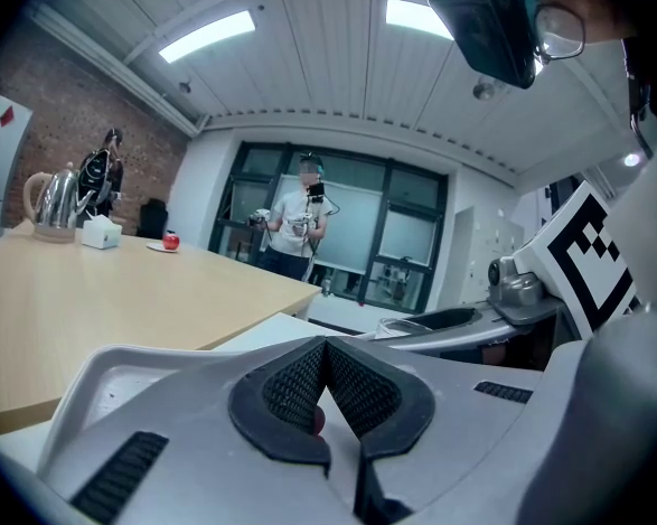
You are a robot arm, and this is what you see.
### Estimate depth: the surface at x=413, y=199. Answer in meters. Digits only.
2.28

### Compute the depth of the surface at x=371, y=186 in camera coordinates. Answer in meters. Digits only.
2.33

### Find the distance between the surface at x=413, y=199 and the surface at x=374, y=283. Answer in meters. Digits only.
1.37

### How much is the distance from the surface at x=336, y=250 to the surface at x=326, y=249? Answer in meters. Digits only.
0.14

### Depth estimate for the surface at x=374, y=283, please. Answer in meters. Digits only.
2.32

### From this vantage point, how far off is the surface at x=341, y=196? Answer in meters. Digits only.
2.35

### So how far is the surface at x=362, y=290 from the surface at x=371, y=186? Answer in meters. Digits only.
1.52

